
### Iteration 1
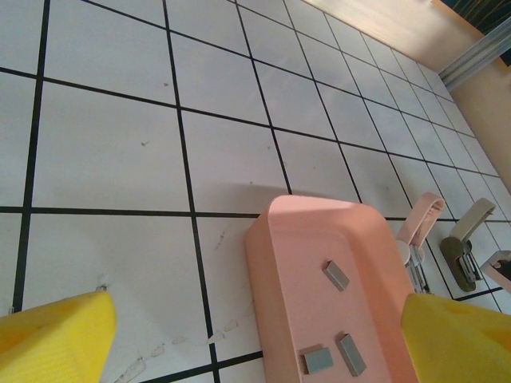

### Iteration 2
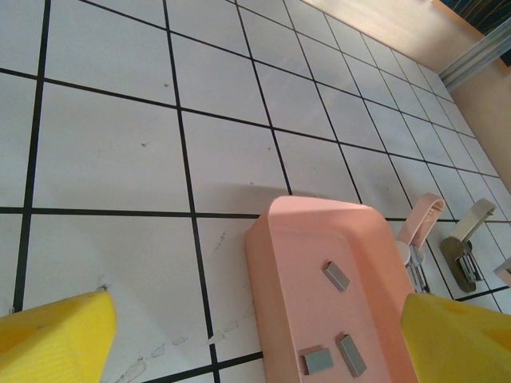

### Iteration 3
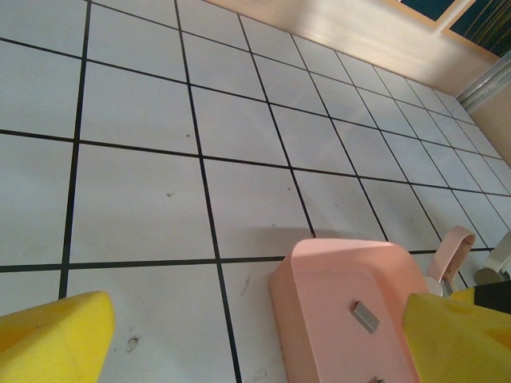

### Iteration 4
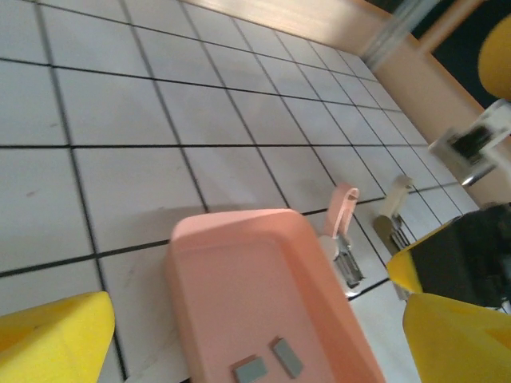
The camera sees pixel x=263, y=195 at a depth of 342 mm.
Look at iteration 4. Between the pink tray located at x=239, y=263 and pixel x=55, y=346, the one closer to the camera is pixel x=55, y=346.
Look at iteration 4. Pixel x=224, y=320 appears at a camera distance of 240 mm.
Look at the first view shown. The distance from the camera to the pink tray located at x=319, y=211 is 258 mm.
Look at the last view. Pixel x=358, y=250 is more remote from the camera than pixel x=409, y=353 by 53 mm.
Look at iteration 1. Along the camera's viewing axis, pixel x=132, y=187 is 215 mm out.
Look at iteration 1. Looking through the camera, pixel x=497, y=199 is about 587 mm away.
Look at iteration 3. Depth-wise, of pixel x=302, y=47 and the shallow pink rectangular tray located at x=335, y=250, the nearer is the shallow pink rectangular tray located at x=335, y=250.
